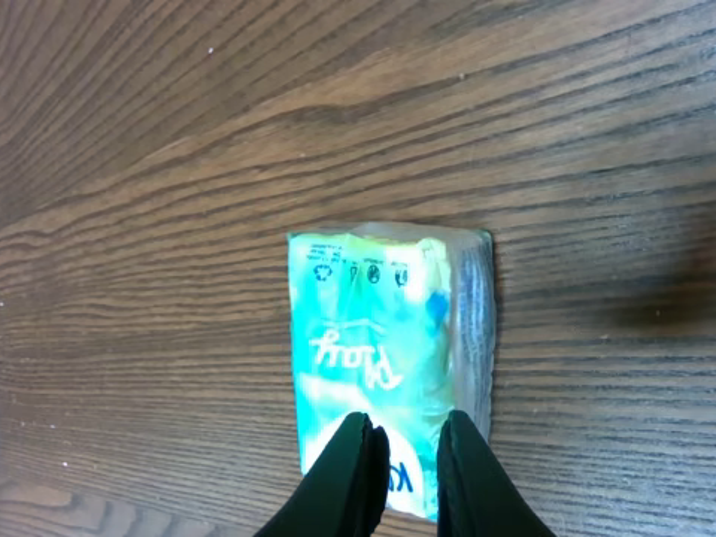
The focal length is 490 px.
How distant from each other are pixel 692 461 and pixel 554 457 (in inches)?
1.29

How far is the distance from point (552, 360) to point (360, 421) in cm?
6.2

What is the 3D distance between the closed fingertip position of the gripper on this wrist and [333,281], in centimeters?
4.4

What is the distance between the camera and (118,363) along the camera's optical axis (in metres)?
0.25

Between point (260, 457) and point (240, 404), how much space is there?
2.2cm

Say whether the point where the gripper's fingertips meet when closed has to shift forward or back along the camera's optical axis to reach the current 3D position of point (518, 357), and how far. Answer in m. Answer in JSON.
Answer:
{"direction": "forward", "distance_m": 0.034}

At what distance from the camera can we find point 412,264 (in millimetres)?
110

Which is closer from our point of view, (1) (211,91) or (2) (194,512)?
(1) (211,91)

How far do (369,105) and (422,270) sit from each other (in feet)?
0.20

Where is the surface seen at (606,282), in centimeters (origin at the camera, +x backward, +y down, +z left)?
(-11.3, 0.3, -6.0)

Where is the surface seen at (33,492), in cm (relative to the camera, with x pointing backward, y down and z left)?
(-33.5, 14.9, 21.4)

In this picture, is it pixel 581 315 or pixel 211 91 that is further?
pixel 211 91

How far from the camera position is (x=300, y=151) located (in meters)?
0.16

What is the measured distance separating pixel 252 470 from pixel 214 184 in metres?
0.12

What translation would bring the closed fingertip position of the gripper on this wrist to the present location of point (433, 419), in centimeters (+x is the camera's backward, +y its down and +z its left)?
(-1.7, 0.2, -1.1)

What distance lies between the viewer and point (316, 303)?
128 millimetres

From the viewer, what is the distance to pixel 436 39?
0.419ft

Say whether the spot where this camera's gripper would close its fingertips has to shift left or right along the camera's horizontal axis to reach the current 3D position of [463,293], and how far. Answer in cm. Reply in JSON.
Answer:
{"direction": "right", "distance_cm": 1.9}

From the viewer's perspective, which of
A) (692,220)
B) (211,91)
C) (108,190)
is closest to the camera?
(692,220)

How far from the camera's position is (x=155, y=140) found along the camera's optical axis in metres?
0.20

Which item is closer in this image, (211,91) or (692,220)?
(692,220)

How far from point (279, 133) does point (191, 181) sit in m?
0.05

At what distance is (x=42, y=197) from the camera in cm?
26.2

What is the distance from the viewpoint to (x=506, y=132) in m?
0.12

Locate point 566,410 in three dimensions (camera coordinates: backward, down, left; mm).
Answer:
(-123, 38, -55)

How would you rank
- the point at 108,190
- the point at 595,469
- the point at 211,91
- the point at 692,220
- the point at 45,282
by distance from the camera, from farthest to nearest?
the point at 45,282 > the point at 108,190 > the point at 211,91 > the point at 595,469 > the point at 692,220

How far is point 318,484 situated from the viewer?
6.7 centimetres
